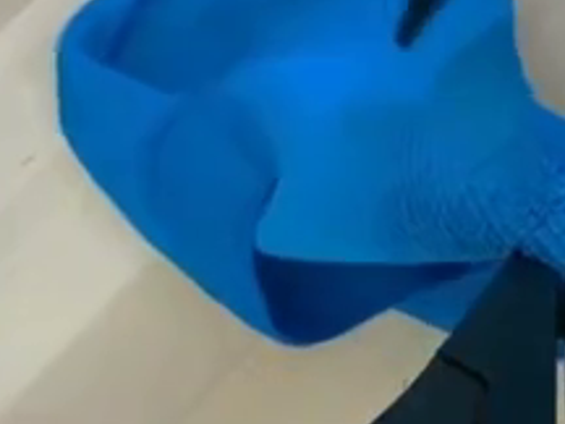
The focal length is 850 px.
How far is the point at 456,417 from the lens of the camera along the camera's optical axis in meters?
0.064

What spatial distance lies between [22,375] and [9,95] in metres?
0.097

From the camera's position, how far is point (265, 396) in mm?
325

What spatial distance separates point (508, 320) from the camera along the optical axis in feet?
0.266

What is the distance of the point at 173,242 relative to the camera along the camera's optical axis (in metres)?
0.301

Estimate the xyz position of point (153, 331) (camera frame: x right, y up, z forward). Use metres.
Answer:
(-0.043, -0.042, 0.324)

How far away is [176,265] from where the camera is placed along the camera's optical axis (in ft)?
1.046

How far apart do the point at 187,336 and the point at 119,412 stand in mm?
35

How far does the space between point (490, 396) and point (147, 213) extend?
24.7cm

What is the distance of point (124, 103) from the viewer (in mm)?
303

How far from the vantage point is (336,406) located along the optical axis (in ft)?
1.066

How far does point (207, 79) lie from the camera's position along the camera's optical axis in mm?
306

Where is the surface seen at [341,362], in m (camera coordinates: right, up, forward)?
(0.023, -0.056, 0.324)

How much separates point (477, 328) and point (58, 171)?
0.260 m

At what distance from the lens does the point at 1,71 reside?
0.320 m

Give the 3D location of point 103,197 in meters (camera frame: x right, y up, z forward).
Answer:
(-0.061, 0.006, 0.322)

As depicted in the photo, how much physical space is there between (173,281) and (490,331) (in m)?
0.250
